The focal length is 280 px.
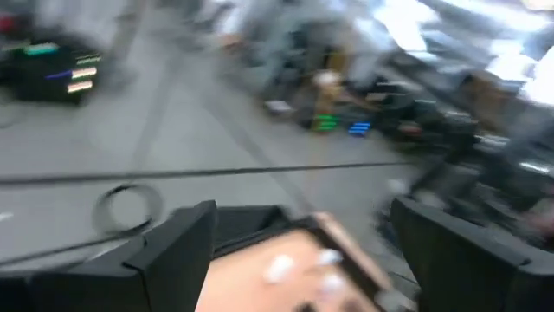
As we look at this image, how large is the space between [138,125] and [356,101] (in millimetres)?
3110

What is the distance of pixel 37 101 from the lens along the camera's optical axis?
6.612 ft

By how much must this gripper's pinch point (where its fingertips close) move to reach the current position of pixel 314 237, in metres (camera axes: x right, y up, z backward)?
(0.094, -0.212, -0.720)

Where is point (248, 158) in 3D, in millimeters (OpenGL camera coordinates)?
(-324, 7, -2989)

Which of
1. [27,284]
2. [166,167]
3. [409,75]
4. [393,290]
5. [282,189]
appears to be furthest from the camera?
[409,75]

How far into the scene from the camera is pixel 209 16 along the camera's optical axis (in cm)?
433.7

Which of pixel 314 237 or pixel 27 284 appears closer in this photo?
pixel 27 284

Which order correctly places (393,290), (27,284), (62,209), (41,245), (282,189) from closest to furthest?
(27,284)
(393,290)
(41,245)
(62,209)
(282,189)

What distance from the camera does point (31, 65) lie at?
188.0 cm

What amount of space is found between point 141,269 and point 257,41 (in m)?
4.621

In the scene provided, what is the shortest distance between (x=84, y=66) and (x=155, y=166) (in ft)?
3.273

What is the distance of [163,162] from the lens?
220.2 cm

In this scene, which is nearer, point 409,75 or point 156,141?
point 156,141

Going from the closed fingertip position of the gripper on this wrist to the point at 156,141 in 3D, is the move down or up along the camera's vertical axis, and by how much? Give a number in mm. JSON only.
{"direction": "up", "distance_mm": 165}

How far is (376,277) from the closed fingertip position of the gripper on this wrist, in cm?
80.7

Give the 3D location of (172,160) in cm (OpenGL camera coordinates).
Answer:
(-87.0, -1.6, -228.2)

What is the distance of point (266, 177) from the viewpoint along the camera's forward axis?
2.828m

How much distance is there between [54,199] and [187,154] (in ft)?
3.576

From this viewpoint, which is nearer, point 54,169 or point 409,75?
point 54,169

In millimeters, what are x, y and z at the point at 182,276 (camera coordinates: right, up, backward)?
(-27, -32, -76)

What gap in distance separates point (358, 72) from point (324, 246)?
12.573ft

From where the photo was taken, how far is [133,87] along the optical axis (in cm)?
294.8

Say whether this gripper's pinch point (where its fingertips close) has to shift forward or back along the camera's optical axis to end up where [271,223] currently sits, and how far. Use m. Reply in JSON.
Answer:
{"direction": "forward", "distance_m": 0.667}

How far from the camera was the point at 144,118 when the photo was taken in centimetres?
258.6

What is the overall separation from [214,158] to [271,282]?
2.143 m

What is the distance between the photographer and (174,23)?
172.91 inches

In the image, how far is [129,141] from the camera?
2201mm
